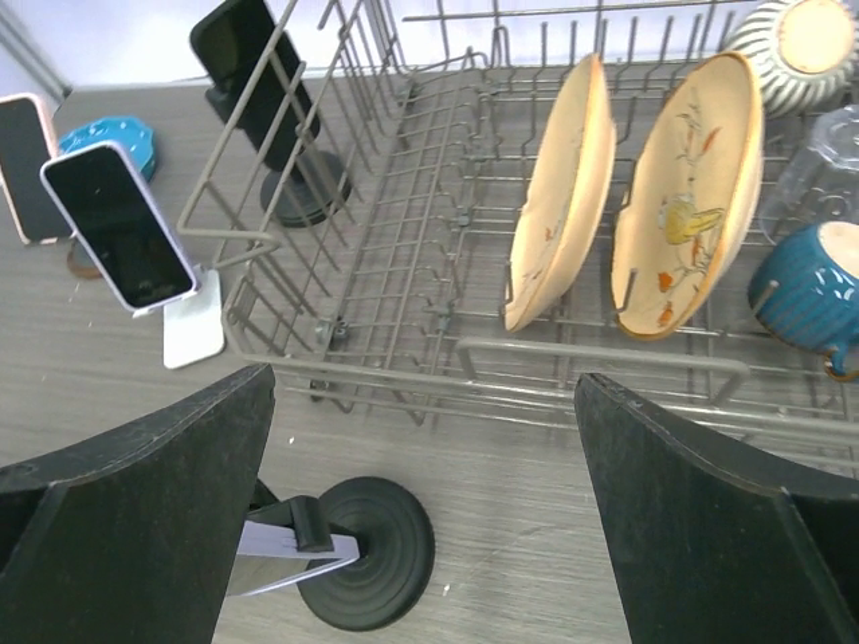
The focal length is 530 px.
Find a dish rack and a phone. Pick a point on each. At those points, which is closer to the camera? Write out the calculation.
Dish rack: at (373, 305), depth: about 53.0 cm
Phone: at (97, 187), depth: about 45.8 cm
Comparison: 45.8 < 53.0
Closer: phone
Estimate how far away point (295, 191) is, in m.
0.606
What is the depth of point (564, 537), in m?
0.393
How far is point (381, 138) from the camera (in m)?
0.649
